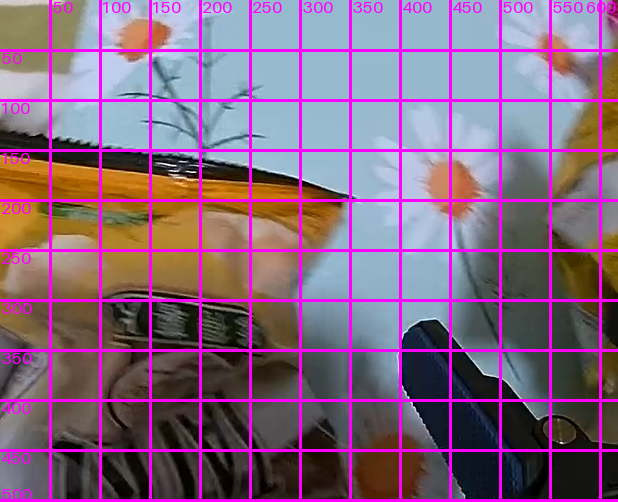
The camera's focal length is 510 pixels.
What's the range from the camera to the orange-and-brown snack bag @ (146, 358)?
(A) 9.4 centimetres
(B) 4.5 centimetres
(A) 9.4 centimetres
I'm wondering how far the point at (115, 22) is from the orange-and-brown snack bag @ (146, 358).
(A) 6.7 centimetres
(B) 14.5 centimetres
(B) 14.5 centimetres
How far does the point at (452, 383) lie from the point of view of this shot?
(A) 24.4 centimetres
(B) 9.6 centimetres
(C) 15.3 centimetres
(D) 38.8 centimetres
(B) 9.6 centimetres
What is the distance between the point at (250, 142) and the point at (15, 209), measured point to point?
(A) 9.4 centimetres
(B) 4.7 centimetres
(A) 9.4 centimetres
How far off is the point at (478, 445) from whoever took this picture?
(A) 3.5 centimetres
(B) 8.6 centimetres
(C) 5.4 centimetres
(B) 8.6 centimetres
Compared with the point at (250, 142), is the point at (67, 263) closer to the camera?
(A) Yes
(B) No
(A) Yes
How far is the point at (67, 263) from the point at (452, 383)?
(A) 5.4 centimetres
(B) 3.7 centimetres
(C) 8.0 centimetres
(C) 8.0 centimetres
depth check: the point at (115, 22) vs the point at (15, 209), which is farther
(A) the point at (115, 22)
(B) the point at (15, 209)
(A) the point at (115, 22)
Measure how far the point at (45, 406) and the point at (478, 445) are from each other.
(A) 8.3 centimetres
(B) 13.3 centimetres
(A) 8.3 centimetres
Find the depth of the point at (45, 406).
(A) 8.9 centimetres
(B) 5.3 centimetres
(A) 8.9 centimetres
